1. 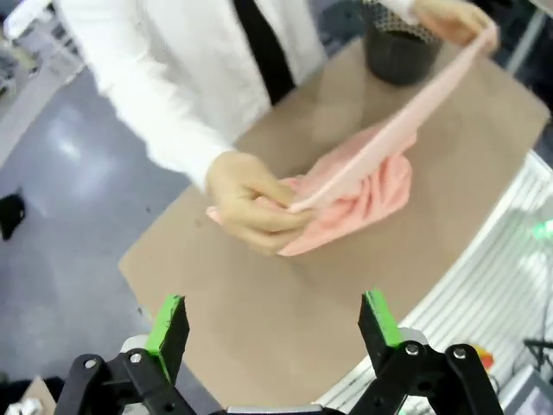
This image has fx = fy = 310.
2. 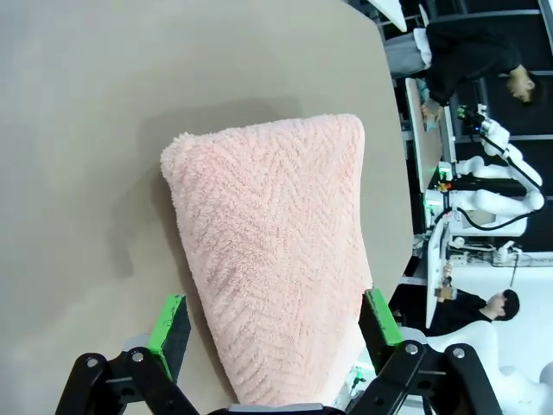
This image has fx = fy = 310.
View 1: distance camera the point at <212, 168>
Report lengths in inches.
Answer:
Close to 14.0 inches.
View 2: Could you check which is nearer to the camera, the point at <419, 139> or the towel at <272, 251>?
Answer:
Closer: the towel at <272, 251>
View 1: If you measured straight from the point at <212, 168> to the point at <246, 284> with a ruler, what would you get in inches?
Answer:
It's about 16.0 inches.
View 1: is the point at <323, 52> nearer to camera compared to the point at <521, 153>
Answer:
no
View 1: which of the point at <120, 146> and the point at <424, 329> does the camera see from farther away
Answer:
Probably the point at <120, 146>.
